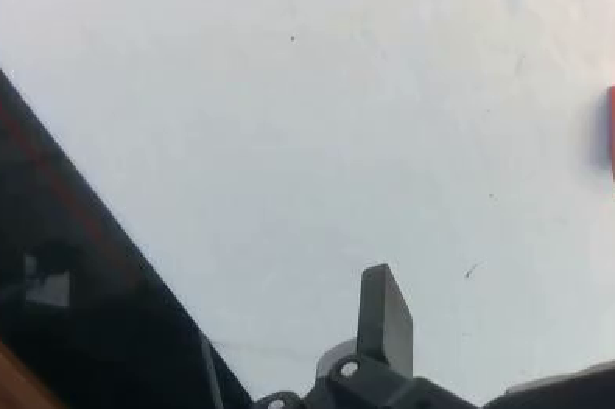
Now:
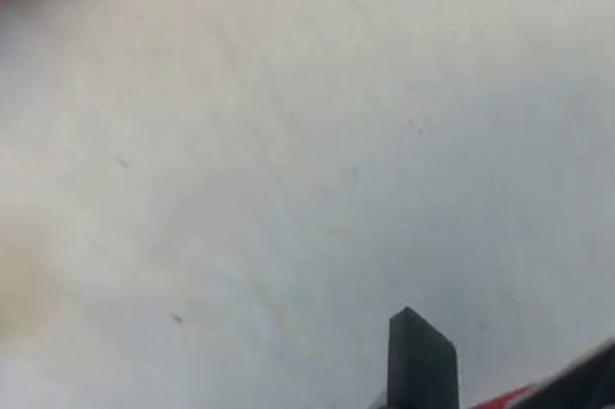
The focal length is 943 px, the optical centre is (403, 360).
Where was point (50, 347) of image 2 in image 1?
out of view
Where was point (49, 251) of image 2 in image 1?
out of view
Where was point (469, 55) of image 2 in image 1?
out of view
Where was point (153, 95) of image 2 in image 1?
out of view
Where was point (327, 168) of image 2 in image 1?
out of view
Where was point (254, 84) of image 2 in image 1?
out of view
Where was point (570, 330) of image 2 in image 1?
out of view
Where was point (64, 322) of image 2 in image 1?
out of view
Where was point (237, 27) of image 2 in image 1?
out of view
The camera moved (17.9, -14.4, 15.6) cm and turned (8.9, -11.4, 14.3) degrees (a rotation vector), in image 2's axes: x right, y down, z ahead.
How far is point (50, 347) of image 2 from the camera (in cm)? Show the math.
In image 1: out of view, so can't triangulate
Estimated depth ≈ 39.3 cm
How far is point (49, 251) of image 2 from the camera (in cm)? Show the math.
In image 1: out of view, so can't triangulate
Estimated depth ≈ 36.3 cm
